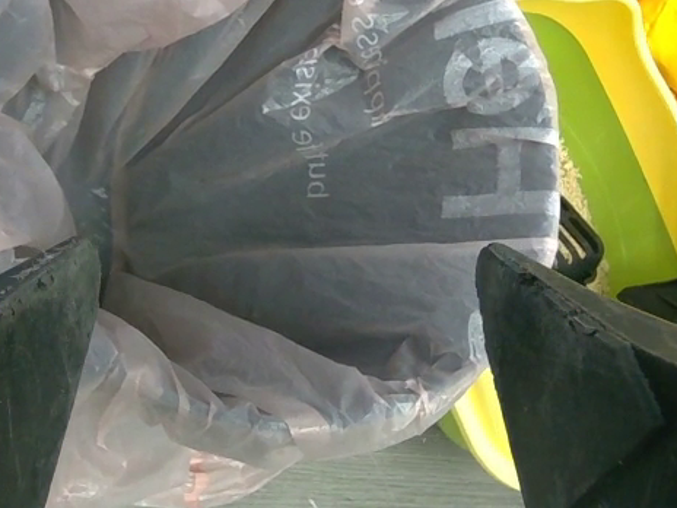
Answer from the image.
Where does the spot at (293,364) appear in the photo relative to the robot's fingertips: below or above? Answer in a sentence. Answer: The spot at (293,364) appears below the robot's fingertips in the photo.
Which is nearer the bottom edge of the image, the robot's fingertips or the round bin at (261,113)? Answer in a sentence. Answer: The robot's fingertips are nearer the bottom of the image than the round bin at (261,113).
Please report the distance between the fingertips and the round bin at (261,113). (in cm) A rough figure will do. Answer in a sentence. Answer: The round bin is located 16 cm from the end effector's fingertips.
